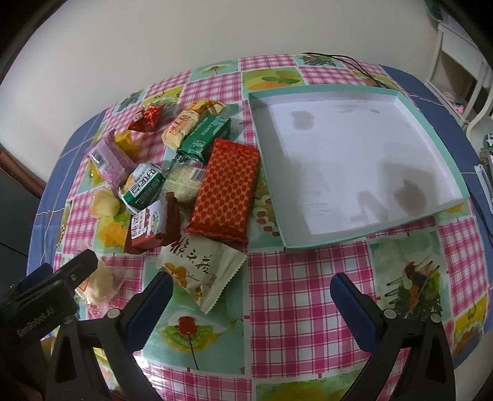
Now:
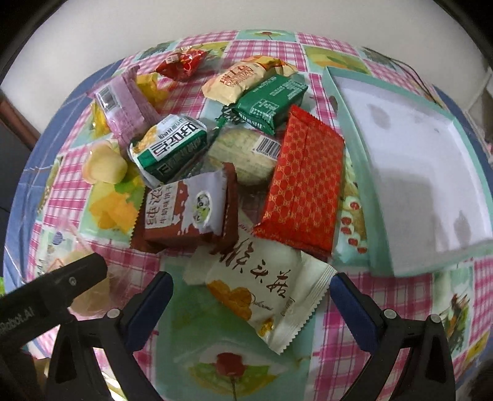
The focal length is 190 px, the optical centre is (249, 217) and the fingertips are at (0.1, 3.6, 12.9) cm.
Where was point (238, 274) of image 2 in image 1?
[179, 258]
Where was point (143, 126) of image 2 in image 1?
[125, 174]
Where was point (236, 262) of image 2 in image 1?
[179, 250]
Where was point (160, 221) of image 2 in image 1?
[138, 233]
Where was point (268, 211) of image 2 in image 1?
[193, 216]
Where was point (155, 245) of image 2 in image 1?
[140, 250]
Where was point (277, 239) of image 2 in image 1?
[201, 233]
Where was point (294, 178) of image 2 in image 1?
[211, 192]
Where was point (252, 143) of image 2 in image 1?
[188, 175]
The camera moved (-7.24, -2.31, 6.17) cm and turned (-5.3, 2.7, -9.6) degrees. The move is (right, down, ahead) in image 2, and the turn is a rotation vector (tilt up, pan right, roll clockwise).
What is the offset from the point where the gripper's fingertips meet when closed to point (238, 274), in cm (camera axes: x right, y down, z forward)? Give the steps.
Same point in image 1: (179, 258)
Lens distortion: too large to triangulate
Estimated depth ≈ 10.9 cm
Right of the camera = (x - centre x) · depth / focal length = (238 - 249) · 10.9 / 190 = -0.6 cm
Down from the camera = (y - centre y) · depth / focal length = (274 - 217) · 10.9 / 190 = 3.3 cm
Offset = (right, down, depth) - fingertips = (-0.6, 3.3, 10.9) - (0.1, 3.6, 12.9) = (-0.7, -0.3, -2.0) cm
Between the fingers? yes
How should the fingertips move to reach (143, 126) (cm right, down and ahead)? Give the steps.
Same point in image 1: (125, 174)
Lens distortion: too large to triangulate
Estimated depth ≈ 14.9 cm
Right of the camera ≈ -10.4 cm
Down from the camera ≈ -8.8 cm
Offset = (right, down, depth) - fingertips = (-10.4, -8.8, 14.9) - (0.1, 3.6, 12.9) = (-10.5, -12.4, 2.0) cm
Between the fingers? no
